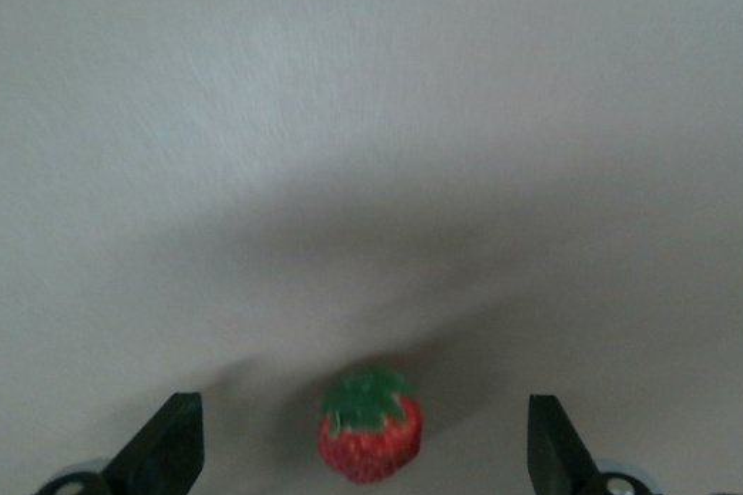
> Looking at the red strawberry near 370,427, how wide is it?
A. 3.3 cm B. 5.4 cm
A. 3.3 cm
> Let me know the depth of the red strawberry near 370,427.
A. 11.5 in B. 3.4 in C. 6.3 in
C. 6.3 in
